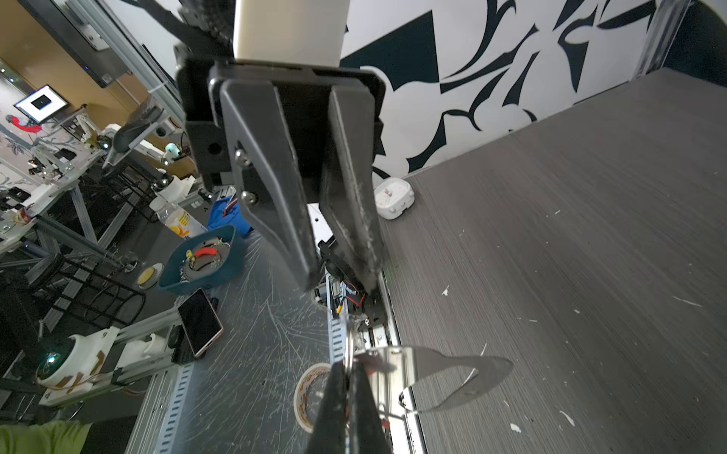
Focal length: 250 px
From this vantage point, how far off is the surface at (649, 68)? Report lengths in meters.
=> 0.605
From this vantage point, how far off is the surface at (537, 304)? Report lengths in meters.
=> 0.389
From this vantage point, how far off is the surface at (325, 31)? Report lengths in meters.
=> 0.114
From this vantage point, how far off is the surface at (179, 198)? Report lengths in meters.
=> 1.091
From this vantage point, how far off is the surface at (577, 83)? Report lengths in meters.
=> 0.630
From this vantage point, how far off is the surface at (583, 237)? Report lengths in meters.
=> 0.421
